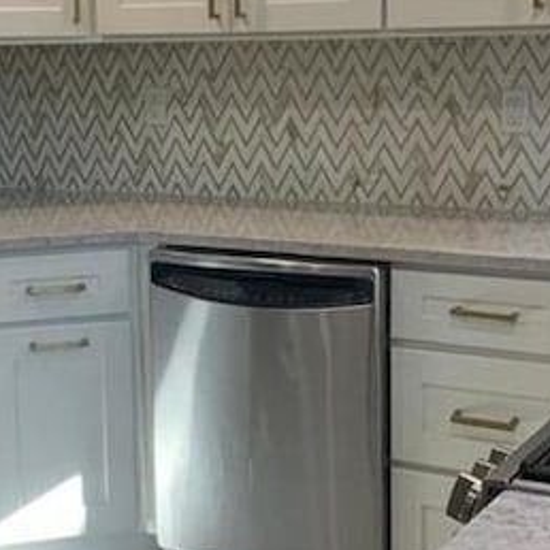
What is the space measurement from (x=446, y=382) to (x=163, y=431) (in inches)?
30.0

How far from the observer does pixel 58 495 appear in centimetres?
336

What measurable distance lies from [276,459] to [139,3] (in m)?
1.25

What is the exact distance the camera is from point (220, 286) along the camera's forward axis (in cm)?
317

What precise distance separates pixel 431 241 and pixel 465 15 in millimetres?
541

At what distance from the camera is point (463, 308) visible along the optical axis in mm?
2942

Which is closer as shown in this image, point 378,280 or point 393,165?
point 378,280

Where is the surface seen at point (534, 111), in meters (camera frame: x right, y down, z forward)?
(0.66, -0.42, 3.38)

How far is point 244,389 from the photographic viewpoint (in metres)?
3.16

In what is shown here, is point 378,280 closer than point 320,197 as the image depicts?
Yes

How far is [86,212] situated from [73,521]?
0.83 meters

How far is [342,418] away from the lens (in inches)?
121

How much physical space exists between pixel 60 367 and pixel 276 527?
0.68m

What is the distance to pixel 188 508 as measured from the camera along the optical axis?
10.9 ft

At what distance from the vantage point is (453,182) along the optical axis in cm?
350

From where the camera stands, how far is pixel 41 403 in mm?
3315

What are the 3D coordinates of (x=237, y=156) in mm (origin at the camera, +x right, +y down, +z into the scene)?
(-108, -339, 3755)

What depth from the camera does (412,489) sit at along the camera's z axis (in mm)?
3073

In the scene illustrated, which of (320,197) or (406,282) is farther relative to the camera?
(320,197)

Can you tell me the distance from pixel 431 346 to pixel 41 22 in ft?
4.48

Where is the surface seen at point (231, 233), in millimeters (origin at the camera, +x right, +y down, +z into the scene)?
(-107, -101, 3185)
